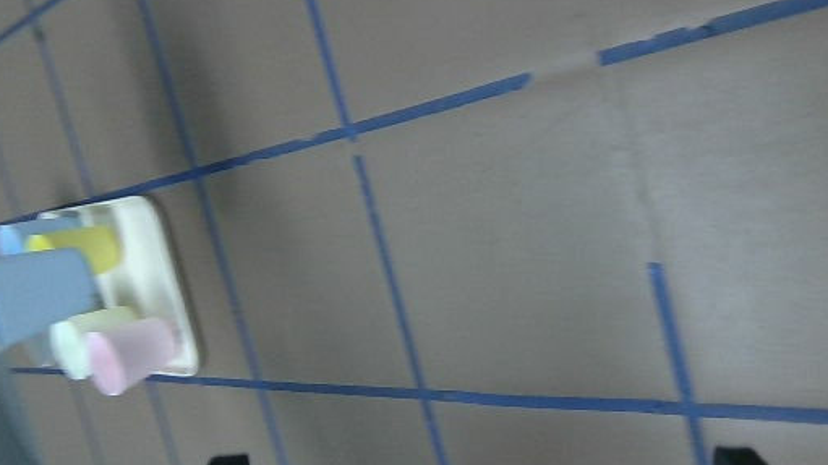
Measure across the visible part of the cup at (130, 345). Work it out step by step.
Real size ≈ 6.6 cm
Opposite edges: (125, 325), (140, 379)
Apparent size = √((140 - 125)² + (379 - 325)²) = 56 px
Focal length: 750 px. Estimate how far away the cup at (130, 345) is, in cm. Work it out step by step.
Depth = focal length × real size / apparent size = 750 × 6.6 / 56 = 88.4 cm
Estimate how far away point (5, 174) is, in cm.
110.0
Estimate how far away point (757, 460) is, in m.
0.137
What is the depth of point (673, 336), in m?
0.498
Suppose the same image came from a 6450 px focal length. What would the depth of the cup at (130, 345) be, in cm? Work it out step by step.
Depth = focal length × real size / apparent size = 6450 × 6.6 / 56 = 760.2 cm
